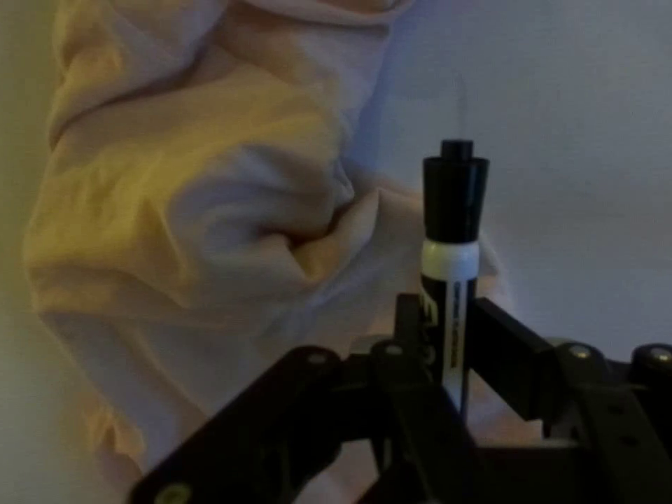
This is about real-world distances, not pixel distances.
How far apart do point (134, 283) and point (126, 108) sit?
6.6 centimetres

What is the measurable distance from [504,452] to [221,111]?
141mm

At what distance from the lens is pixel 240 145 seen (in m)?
0.161

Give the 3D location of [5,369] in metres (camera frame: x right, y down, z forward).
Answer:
(-0.198, 0.071, 0.315)

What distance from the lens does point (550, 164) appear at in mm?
191

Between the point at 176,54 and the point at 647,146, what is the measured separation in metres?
0.171

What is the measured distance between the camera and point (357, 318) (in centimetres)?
22.6

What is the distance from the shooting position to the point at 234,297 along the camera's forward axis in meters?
0.185

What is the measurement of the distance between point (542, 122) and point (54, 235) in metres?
0.191

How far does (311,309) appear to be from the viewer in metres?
0.228

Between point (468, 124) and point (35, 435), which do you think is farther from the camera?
point (35, 435)

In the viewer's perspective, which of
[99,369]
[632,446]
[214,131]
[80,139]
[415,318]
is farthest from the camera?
[99,369]

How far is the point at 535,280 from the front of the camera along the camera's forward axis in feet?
0.671

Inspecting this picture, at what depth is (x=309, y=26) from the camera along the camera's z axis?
0.596 feet

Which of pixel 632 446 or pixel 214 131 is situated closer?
pixel 632 446

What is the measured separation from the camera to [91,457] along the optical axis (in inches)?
12.59

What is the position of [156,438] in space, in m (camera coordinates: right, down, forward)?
(-0.099, 0.103, 0.286)

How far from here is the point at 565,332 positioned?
0.207 meters

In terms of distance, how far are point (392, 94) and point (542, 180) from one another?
6.6cm

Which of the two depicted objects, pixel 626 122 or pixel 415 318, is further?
pixel 626 122

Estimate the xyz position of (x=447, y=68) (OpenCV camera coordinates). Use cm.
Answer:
(4.2, -6.9, 19.1)

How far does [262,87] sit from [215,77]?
0.023 meters

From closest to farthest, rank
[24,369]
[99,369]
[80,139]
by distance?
1. [80,139]
2. [99,369]
3. [24,369]
